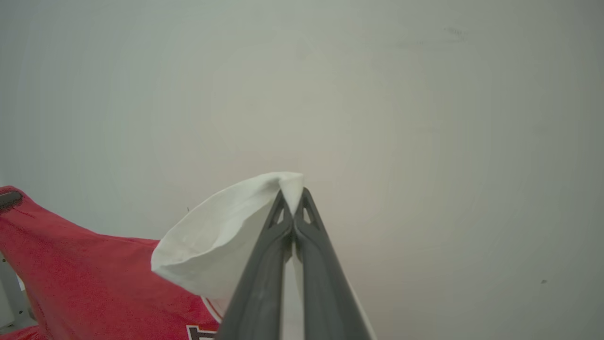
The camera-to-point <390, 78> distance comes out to 321 millimetres.
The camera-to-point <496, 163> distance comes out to 289 millimetres.
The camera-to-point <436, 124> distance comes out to 312 millimetres.
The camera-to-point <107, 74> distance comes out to 428 millimetres.
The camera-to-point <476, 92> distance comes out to 290 millimetres.
